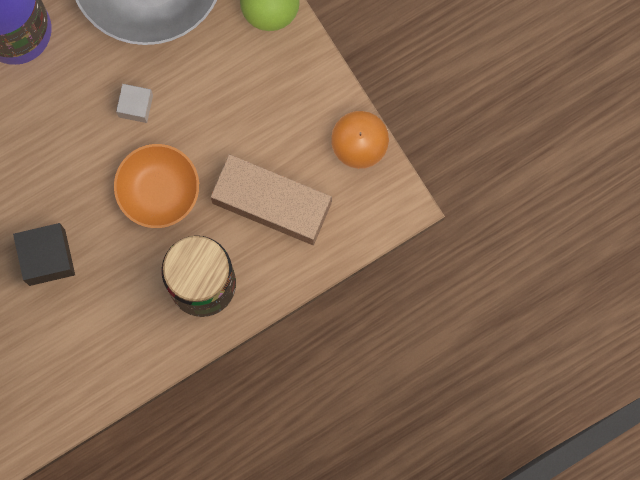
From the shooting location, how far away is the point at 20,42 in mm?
2709

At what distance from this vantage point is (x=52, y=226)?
2.720 metres

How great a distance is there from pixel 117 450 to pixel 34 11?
888mm

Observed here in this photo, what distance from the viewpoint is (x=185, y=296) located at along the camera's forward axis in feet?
8.596

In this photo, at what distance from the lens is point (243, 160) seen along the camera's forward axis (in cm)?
273.4

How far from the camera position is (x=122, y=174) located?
9.069 feet

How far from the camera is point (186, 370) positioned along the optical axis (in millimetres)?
2751

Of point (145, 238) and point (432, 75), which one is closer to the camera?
point (145, 238)

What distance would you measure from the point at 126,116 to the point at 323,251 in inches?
11.18

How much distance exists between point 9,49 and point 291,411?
85.1 cm

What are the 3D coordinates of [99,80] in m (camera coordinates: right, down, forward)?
(-0.264, -0.191, 2.802)

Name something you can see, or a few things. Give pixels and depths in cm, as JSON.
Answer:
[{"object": "bowl", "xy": [156, 186], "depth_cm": 277.9}, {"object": "box", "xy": [271, 199], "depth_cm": 272.7}]

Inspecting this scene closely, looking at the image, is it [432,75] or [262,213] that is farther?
[432,75]

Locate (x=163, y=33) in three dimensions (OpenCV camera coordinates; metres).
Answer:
(-0.187, -0.246, 2.787)

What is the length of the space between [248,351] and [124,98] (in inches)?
27.66

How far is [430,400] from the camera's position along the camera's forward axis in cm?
335.9

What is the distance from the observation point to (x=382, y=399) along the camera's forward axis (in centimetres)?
336.0
